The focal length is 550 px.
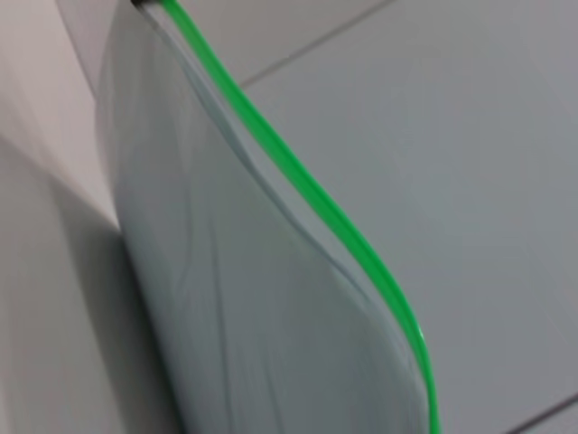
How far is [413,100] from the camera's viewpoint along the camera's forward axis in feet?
1.60

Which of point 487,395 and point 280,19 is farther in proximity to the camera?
point 280,19

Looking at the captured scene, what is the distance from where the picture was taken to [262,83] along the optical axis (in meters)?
0.54

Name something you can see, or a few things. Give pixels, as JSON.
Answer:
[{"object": "zipper", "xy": [315, 194]}, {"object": "bag", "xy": [244, 308]}]

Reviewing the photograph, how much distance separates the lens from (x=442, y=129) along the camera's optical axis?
18.42 inches

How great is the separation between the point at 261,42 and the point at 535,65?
25.7 cm

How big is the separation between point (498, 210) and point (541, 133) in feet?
0.26

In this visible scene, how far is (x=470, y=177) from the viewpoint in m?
0.44

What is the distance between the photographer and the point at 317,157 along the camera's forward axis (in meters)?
0.49

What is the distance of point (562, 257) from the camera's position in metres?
0.40

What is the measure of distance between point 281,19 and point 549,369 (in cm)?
40.4

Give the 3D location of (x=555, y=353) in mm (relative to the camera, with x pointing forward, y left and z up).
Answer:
(375, -177, -91)

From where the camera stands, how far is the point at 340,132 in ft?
1.62

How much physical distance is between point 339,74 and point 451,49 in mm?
103

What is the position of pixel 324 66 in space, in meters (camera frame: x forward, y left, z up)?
(0.531, -0.029, 0.147)

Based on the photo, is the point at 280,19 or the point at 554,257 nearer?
the point at 554,257

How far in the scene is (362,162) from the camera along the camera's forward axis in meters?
0.47
